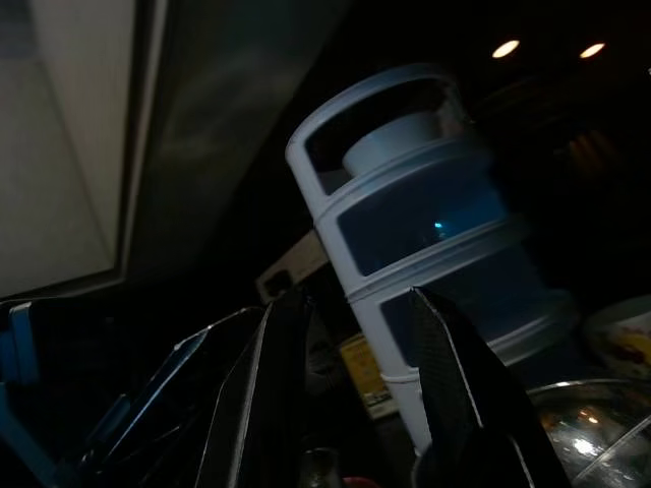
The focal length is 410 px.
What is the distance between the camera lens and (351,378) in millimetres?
720

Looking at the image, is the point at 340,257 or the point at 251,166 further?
the point at 251,166

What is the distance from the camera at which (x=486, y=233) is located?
0.40 m

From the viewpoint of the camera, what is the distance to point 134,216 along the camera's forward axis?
781 millimetres

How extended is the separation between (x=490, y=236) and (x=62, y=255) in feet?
3.33

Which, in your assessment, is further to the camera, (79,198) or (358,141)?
(79,198)

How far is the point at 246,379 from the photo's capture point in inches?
2.83

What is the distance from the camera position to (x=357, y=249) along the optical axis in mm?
464

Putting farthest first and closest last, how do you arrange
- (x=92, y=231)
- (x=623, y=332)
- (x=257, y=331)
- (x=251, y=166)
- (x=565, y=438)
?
(x=92, y=231), (x=251, y=166), (x=623, y=332), (x=565, y=438), (x=257, y=331)

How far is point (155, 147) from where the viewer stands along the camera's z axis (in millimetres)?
604

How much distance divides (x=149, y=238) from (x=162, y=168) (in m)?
0.28

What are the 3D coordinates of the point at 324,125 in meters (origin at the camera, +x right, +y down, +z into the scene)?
(-0.001, -0.123, 0.454)

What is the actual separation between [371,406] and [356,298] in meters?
0.32

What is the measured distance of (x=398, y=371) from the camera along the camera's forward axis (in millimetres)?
448

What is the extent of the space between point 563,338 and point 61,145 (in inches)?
35.96

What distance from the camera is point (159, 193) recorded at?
0.75 meters

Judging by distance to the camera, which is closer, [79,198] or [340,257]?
[340,257]

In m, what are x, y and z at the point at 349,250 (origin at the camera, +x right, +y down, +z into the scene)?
(0.026, 0.016, 0.463)

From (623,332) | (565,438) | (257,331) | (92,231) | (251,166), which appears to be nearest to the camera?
(257,331)

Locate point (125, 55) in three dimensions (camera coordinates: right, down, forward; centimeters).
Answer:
(-21.3, -19.2, 43.3)

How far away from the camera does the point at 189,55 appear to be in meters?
0.45

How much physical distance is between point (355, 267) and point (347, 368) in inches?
12.83
